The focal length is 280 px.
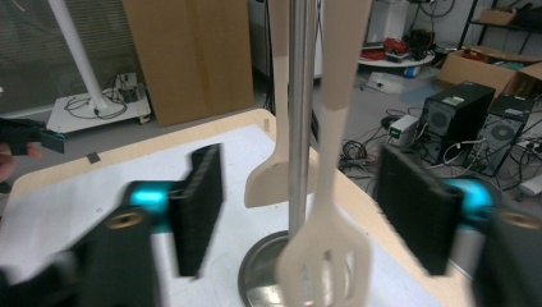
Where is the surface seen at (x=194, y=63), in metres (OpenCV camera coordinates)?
(-0.502, -0.586, 1.818)

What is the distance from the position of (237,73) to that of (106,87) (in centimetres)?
116.0

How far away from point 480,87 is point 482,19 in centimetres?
126.9

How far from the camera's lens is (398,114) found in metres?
2.01

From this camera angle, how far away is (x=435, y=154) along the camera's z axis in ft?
4.86

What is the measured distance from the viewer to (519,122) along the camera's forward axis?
1247 millimetres

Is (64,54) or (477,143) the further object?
(64,54)

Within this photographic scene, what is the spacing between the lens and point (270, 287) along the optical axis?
1.135 ft

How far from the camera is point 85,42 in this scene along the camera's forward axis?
6.898 ft

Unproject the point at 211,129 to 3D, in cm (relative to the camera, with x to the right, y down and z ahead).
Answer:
(-15.1, -5.8, 70.1)

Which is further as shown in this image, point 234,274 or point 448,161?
point 448,161

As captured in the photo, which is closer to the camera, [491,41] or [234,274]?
[234,274]

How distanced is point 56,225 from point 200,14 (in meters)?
1.56

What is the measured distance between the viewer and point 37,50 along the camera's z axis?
80.73 inches

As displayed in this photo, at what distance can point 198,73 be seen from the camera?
1.86 metres

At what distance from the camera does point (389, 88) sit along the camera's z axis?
2332 millimetres

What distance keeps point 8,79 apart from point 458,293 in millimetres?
2874
